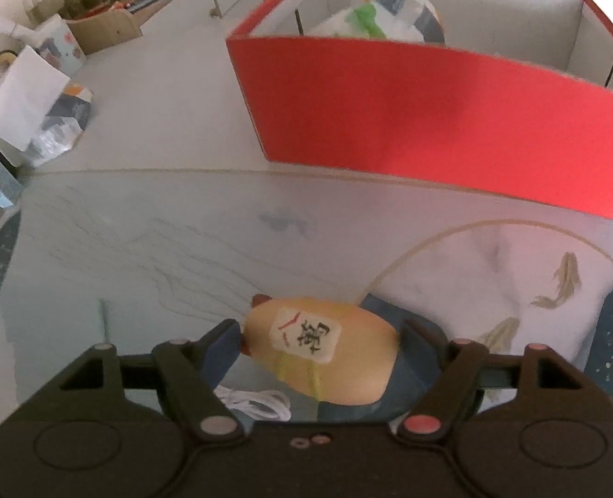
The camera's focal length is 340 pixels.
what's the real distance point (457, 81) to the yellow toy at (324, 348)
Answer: Roughly 13.2 centimeters.
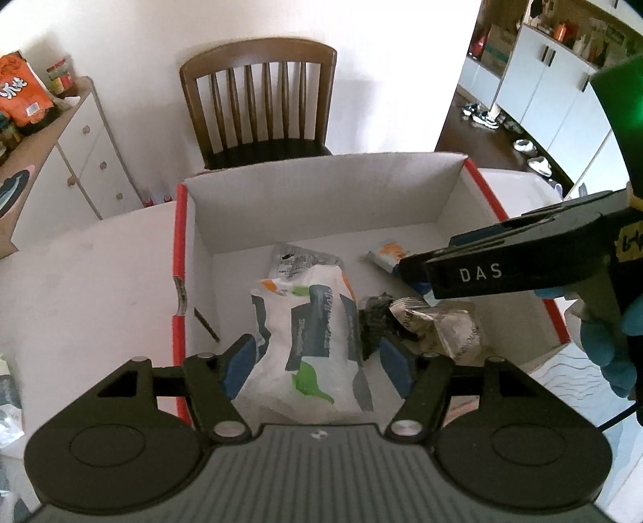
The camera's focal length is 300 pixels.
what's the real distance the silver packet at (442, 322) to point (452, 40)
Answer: Roughly 100.0 centimeters.
